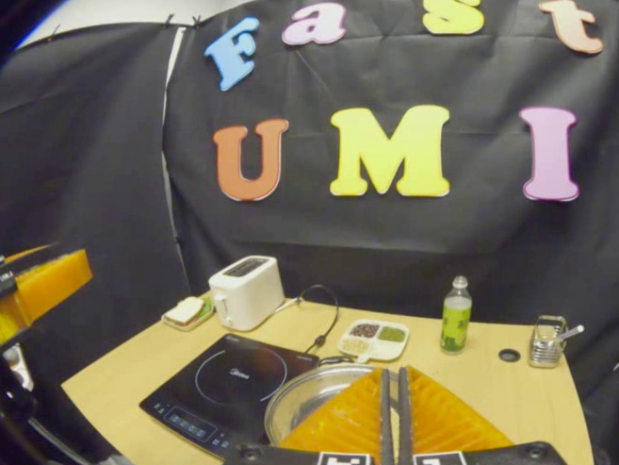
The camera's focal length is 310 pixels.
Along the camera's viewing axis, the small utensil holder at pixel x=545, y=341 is 450 millimeters out.
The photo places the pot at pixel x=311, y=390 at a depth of 478 millimeters.
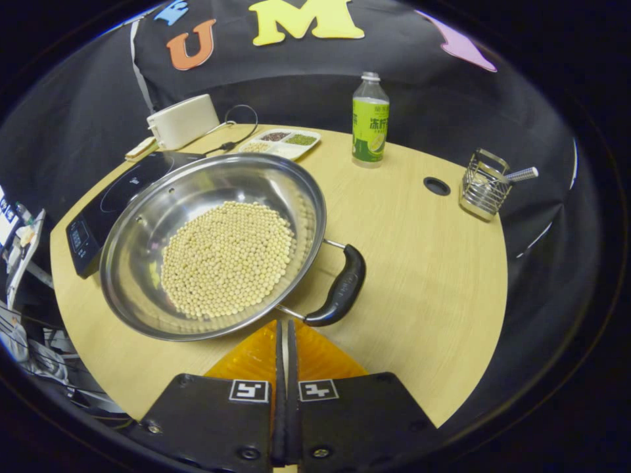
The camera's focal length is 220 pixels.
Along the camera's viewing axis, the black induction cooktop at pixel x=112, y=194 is 287 millimeters out.
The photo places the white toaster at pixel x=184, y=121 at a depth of 458 millimeters.
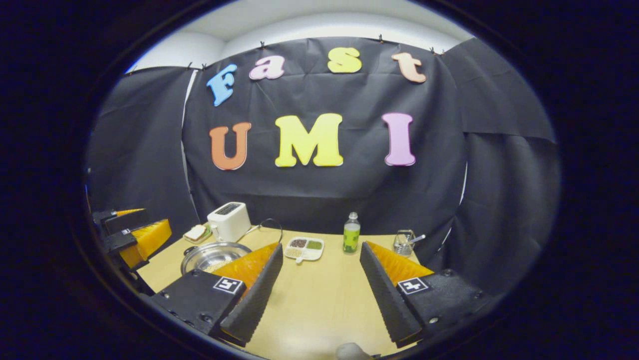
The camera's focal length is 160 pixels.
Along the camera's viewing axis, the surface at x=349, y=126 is 745 millimeters out.
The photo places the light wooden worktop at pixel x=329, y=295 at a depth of 383 millimeters.
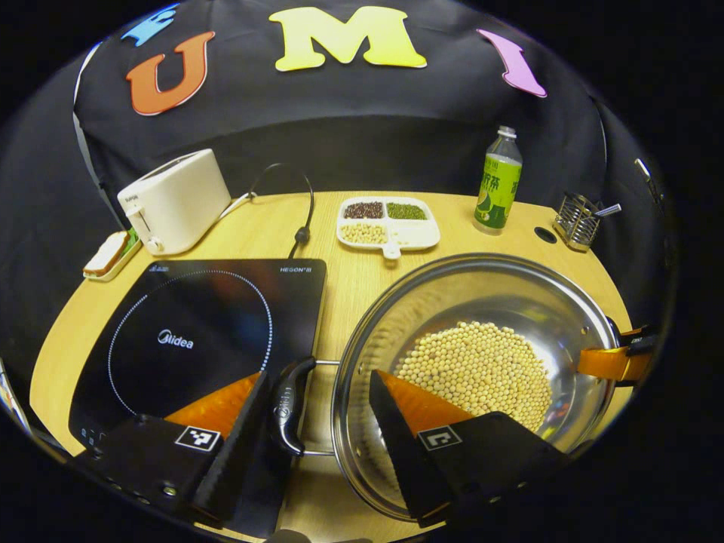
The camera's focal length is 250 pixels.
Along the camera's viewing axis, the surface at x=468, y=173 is 525 millimeters out.
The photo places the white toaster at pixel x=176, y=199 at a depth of 277 millimeters.
